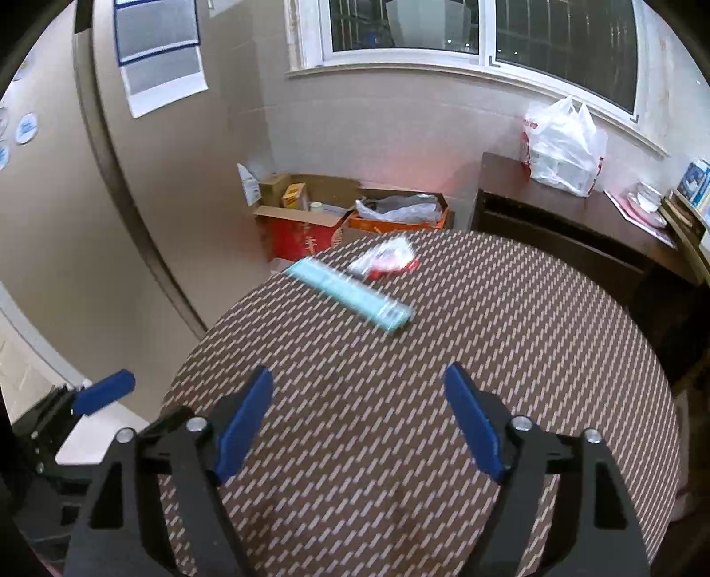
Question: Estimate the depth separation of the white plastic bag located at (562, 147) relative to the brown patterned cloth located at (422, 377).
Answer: Around 32.9 cm deeper.

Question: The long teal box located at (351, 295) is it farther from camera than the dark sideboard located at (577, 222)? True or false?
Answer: False

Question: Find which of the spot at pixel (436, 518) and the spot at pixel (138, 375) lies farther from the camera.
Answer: The spot at pixel (138, 375) is further.

